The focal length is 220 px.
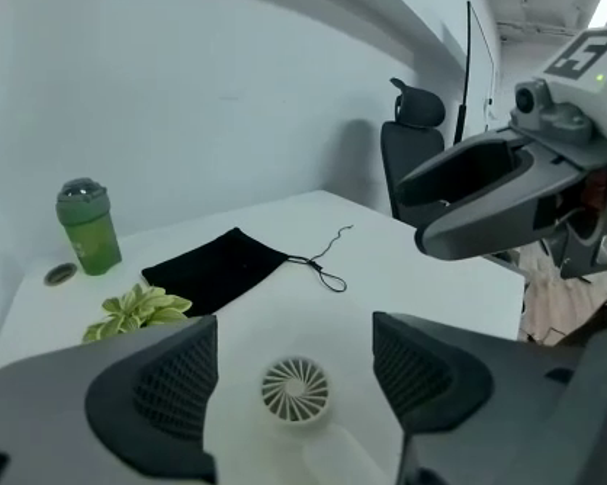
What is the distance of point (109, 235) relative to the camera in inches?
11.67

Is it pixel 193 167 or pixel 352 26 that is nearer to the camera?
pixel 193 167

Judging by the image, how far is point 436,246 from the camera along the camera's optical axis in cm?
11.0

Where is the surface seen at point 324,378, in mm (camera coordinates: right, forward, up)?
(17, 165, -109)

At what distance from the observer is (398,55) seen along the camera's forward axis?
30.81 inches

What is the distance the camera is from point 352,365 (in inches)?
8.70

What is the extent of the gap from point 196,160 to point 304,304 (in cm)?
43.1

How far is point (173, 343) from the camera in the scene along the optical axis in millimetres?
64

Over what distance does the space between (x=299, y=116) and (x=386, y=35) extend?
25.37 inches

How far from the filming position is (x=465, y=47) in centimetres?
96.6

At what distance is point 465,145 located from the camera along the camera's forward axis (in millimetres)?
146

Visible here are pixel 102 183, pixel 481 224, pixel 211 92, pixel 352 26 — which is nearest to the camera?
pixel 481 224

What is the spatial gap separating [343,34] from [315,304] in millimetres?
859

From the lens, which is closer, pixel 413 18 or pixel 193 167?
pixel 193 167

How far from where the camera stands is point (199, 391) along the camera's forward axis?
75 mm

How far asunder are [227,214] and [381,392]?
0.482 metres

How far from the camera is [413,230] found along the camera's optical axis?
494mm

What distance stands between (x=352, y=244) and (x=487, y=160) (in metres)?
0.308

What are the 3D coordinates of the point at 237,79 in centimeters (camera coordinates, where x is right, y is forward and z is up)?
(-16.8, 44.5, 40.9)

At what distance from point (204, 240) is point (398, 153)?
62.0 cm

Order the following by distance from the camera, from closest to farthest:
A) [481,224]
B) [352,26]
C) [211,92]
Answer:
[481,224]
[211,92]
[352,26]

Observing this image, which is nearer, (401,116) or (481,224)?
(481,224)

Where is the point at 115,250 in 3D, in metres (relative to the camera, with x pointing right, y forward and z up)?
(-0.328, 0.315, -0.024)
